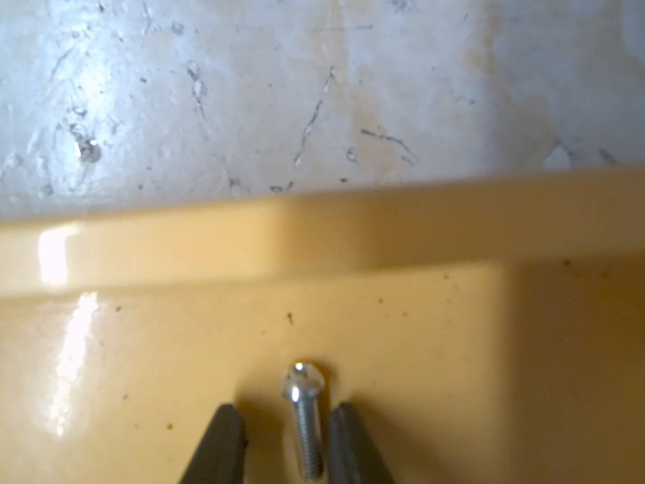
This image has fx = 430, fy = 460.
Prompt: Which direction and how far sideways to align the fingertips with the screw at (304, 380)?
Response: Looks like 0.3 inches to the right.

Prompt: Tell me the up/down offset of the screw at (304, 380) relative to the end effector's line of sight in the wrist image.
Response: Move 0.5 inches up.

